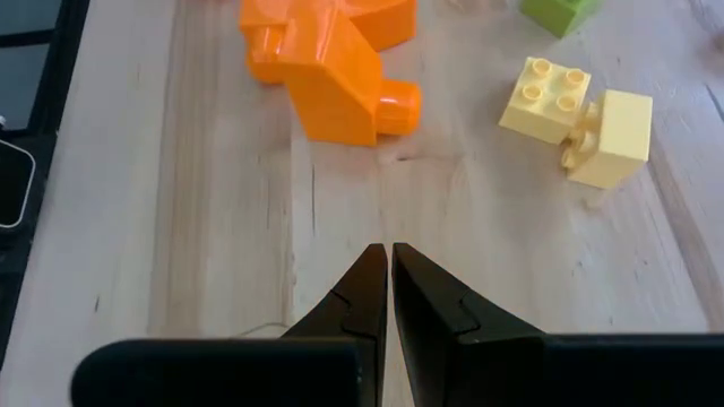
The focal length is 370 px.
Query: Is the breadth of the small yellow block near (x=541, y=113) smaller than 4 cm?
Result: yep
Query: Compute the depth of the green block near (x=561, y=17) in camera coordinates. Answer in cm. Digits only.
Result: 20
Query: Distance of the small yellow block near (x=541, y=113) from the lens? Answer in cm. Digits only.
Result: 17
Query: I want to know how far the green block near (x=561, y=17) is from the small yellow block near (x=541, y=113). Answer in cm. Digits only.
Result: 7
